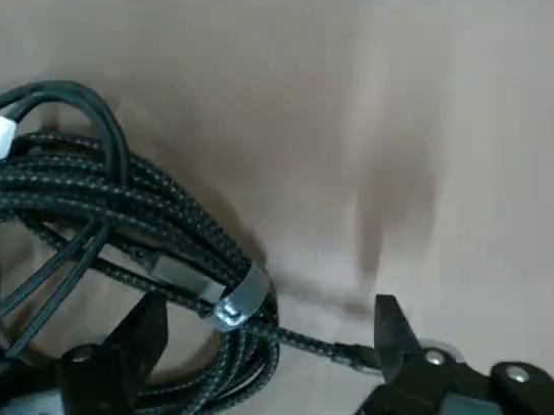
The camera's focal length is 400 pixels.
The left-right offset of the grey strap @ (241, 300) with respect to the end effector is 1 cm to the left.
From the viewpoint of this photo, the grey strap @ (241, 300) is 15 cm away.
